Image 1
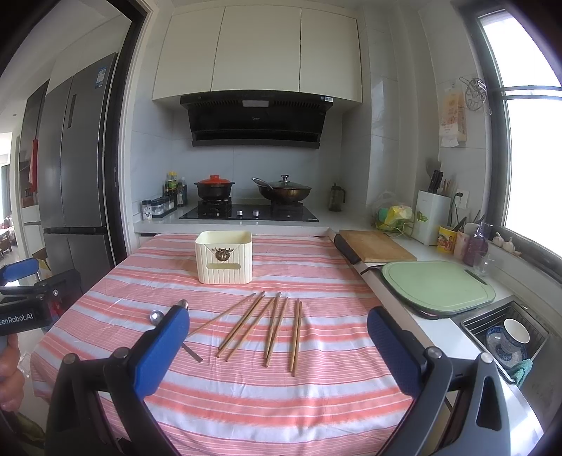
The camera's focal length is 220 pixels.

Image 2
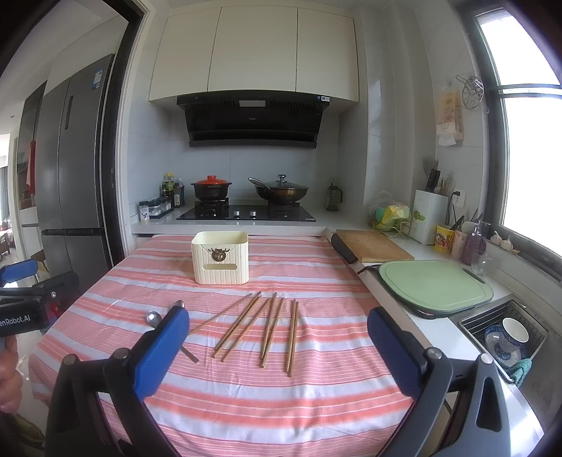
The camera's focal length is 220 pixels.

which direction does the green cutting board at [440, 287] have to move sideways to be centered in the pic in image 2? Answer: left
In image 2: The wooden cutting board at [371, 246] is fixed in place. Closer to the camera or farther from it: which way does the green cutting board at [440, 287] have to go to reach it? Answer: farther
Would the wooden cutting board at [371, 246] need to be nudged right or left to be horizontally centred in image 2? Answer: left
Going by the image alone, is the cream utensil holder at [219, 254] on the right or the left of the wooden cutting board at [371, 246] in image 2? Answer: left
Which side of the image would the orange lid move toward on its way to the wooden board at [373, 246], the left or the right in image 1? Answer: right
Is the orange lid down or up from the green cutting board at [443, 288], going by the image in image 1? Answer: up
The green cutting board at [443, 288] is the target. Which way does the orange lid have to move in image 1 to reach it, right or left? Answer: right
